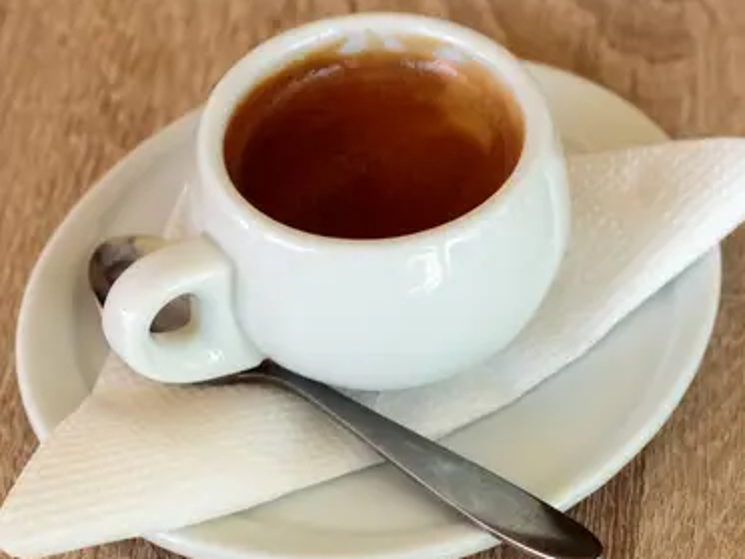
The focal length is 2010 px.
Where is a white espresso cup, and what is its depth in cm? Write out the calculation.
Location: (349, 279)
Edges: (109, 335), (561, 171)
Size in pixels = √((561 - 109)² + (335 - 171)²) = 481 px
True size ≈ 8.2 cm
Distance from the camera = focal length × true size / size in pixels = 2010 × 8.2 / 481 = 34.3 cm
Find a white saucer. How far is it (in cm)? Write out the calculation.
Location: (383, 499)
Edges: (17, 355), (683, 391)
Size in pixels = √((683 - 17)² + (391 - 355)²) = 667 px
True size ≈ 11.9 cm
Distance from the camera = focal length × true size / size in pixels = 2010 × 11.9 / 667 = 35.9 cm
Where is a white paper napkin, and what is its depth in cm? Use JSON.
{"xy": [295, 445], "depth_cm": 34.8}
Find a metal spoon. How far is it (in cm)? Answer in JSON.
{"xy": [393, 441], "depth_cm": 34.5}
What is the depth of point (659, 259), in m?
0.372
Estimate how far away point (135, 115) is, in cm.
42.9
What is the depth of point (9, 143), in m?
0.421
